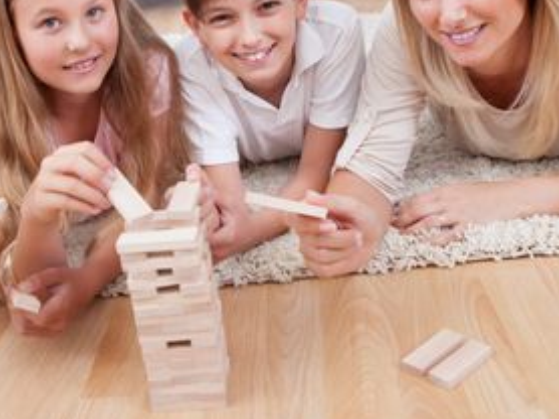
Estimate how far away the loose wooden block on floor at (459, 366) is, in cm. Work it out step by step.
Edges: (437, 382), (485, 343)
Real span ≈ 6.5 cm
Span in the image = √((485 − 437)² + (382 − 343)²) = 62 px
Focal length ≈ 830 px
Distance = focal length × real span ÷ span in the image = 830 × 6.5 ÷ 62 = 87.0 cm
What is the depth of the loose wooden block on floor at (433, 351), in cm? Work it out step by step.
Edges: (409, 369), (458, 332)
Real span ≈ 6.6 cm
Span in the image = √((458 − 409)² + (369 − 332)²) = 61 px
Distance = focal length × real span ÷ span in the image = 830 × 6.6 ÷ 61 = 89.8 cm
